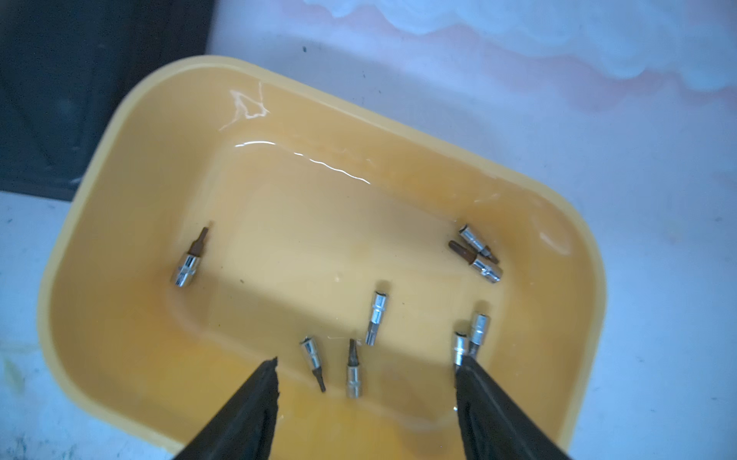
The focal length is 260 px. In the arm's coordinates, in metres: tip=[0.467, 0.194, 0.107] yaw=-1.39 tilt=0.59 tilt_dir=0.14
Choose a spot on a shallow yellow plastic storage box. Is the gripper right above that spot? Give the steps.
Shallow yellow plastic storage box: at (334, 200)
Going straight down, the gripper lands at: (363, 320)
Error right in the image ~ -0.021 m
Error up in the image ~ 0.076 m
Image right, in the arm's axes = (cos(yaw), sin(yaw)) = (cos(-1.39), sin(-1.39)) = (0.180, -0.984)
Image up, in the arm's axes = (-sin(yaw), cos(yaw)) = (0.984, 0.180)
Move = error right * image right + error up * image up = -0.021 * (0.180, -0.984) + 0.076 * (0.984, 0.180) = (0.071, 0.034) m
Goal = tip + move = (0.467, 0.194) + (0.071, 0.034) = (0.538, 0.228) m
Length of the move = sqrt(0.071**2 + 0.034**2) = 0.079 m
Lined up (within 0.02 m)? 0.079 >= 0.02, so no
